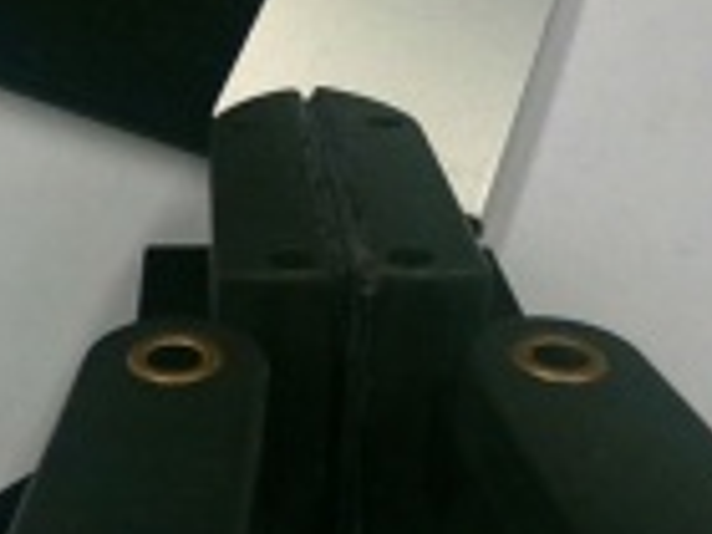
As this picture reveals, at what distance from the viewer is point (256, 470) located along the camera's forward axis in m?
0.067

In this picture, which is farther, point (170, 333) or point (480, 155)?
point (480, 155)

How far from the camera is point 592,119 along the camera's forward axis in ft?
0.394

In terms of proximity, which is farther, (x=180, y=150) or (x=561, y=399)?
(x=180, y=150)

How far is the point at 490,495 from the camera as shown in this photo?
7.4cm

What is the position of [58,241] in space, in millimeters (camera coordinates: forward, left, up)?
(111, 31, 3)

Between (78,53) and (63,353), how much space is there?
0.115ft

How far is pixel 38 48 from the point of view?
0.119 metres

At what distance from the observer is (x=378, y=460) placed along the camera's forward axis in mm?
86

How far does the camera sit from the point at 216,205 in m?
0.089

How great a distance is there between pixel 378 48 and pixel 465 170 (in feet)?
0.057

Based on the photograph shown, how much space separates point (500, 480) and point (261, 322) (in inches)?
0.82

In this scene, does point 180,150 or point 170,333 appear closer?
point 170,333

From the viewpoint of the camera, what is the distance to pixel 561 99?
0.397ft

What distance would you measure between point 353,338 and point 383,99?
0.035 meters

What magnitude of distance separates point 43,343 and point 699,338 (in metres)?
0.064

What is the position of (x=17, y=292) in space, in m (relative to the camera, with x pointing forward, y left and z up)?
(0.109, 0.034, -0.003)

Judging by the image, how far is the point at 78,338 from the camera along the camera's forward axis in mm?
107

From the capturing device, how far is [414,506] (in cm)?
8.8

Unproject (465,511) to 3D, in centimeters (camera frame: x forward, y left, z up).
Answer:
(8.2, -0.8, -1.8)
